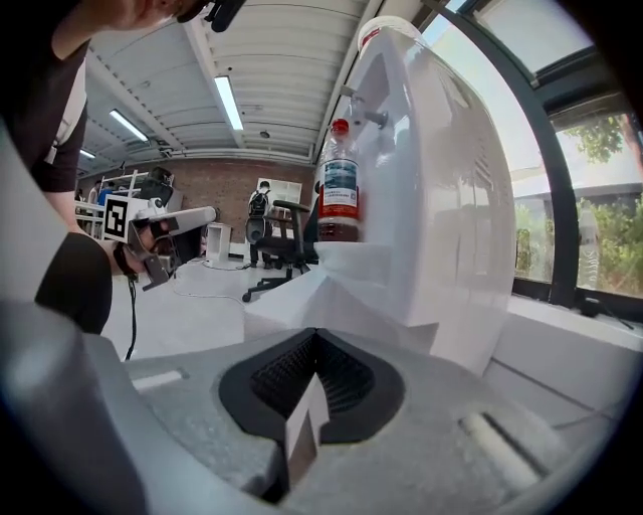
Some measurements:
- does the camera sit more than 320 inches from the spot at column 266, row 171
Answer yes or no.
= no
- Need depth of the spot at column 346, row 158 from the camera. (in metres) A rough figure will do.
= 0.21
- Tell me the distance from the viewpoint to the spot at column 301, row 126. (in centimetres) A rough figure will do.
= 247
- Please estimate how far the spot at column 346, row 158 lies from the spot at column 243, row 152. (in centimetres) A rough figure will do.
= 387
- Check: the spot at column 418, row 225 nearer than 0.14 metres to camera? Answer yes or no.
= yes
